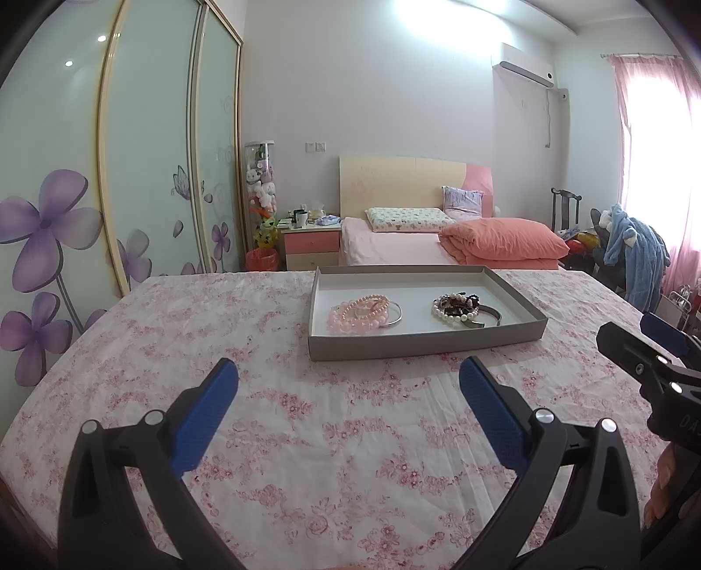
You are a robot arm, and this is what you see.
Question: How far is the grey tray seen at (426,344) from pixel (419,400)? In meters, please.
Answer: About 0.071 m.

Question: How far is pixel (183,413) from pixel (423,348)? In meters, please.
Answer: About 0.270 m.

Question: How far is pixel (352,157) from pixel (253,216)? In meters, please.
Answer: About 0.963 m.

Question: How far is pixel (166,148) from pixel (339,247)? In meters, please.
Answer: About 1.451 m.

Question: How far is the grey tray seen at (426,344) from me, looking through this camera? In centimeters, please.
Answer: About 29.2 cm.

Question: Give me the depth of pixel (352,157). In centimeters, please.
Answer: About 209.3 cm.

